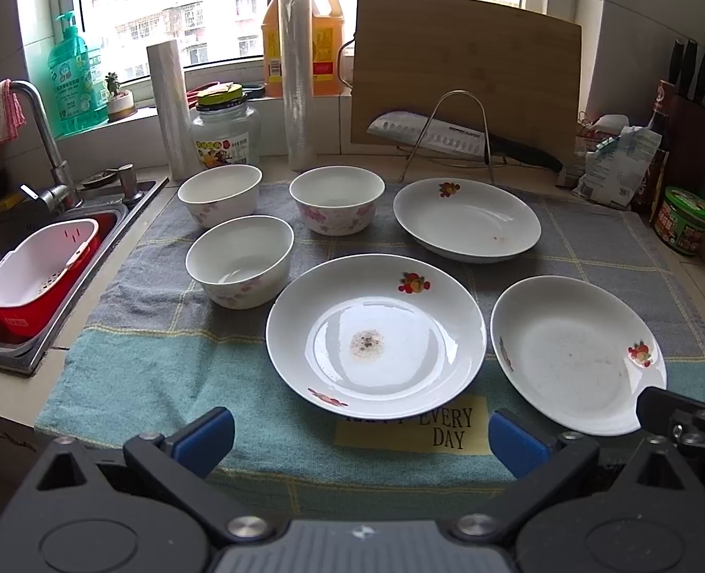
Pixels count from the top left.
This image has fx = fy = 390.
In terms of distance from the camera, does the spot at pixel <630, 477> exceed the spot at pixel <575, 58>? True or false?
False

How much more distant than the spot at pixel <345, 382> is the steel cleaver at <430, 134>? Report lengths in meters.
The steel cleaver at <430, 134> sits 0.226 m further back.

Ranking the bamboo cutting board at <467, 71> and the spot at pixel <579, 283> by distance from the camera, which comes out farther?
The bamboo cutting board at <467, 71>, by depth.

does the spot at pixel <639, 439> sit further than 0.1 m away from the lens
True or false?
True

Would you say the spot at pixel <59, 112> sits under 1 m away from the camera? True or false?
True

